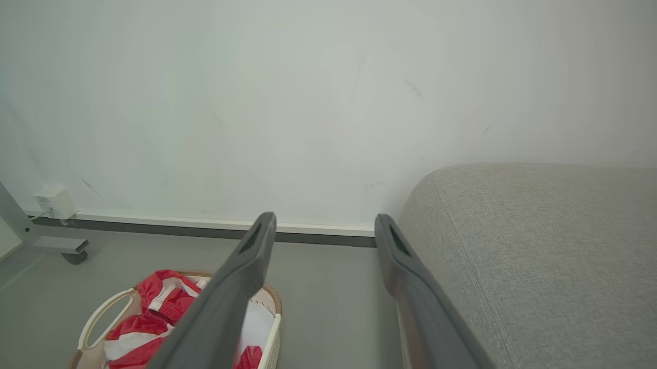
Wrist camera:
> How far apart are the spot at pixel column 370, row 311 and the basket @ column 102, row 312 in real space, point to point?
19.9 in
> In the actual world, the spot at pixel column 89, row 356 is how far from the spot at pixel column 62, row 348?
10.1 in
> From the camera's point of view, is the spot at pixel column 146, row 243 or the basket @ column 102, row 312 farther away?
The spot at pixel column 146, row 243
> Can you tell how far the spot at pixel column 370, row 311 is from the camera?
22.5 in
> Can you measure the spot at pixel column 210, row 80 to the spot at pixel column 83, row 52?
11.5 in
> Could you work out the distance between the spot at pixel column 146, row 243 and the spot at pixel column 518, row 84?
40.8 in
